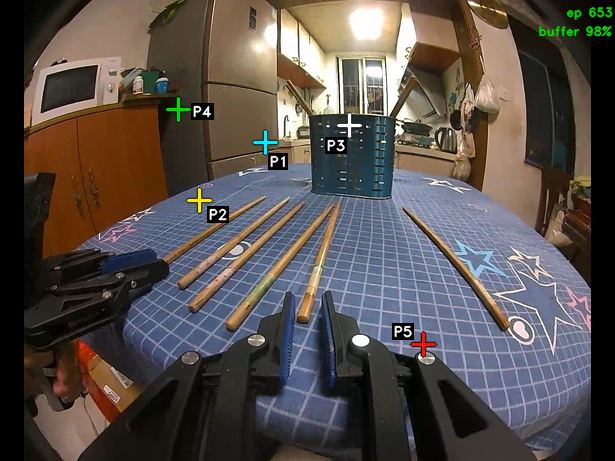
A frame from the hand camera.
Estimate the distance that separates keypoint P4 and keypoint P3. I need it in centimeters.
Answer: Approx. 91.1 centimeters
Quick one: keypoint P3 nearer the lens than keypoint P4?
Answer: Yes
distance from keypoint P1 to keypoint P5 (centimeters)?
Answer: Approx. 121.8 centimeters
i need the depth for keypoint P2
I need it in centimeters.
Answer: Approx. 39.3 centimeters
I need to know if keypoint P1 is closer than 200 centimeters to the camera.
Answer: Yes
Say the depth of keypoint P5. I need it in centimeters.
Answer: Approx. 9.9 centimeters
